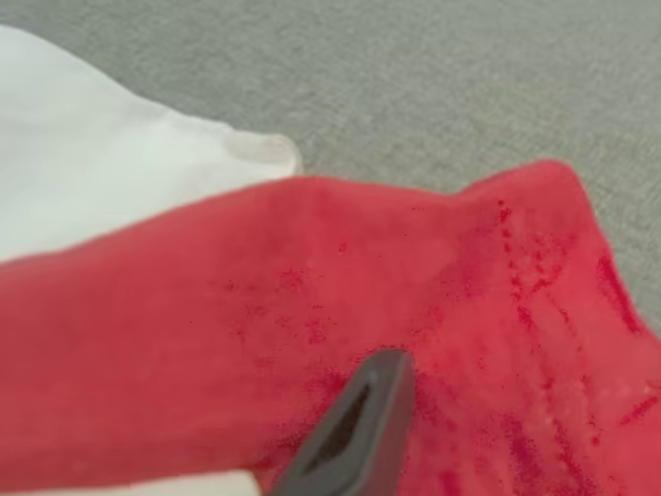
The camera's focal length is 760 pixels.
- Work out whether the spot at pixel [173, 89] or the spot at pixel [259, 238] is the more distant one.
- The spot at pixel [173, 89].
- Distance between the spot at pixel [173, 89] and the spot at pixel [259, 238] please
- 10.1 cm.
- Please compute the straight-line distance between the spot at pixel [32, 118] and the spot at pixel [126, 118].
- 1.8 cm.
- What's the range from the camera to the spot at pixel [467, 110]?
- 20.2 cm.
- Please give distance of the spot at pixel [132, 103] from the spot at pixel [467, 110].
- 7.8 cm.
